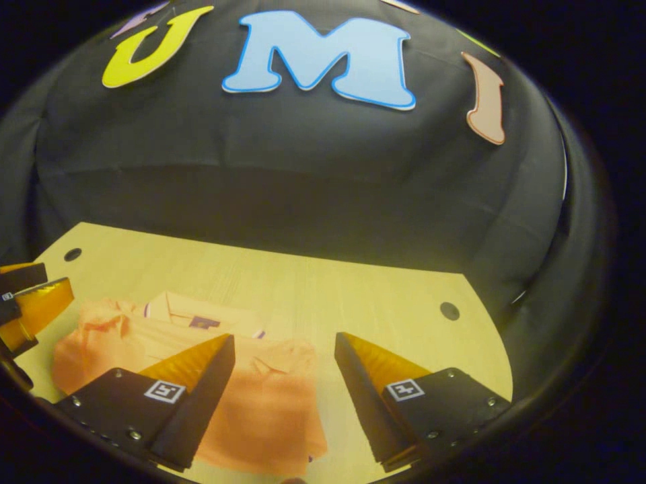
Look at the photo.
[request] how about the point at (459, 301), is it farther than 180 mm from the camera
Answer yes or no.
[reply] yes
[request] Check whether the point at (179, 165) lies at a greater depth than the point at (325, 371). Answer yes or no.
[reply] yes
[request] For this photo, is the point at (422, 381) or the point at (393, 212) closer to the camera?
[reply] point at (422, 381)
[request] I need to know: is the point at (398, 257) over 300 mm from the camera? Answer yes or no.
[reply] yes
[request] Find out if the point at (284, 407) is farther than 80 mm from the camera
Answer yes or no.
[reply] yes
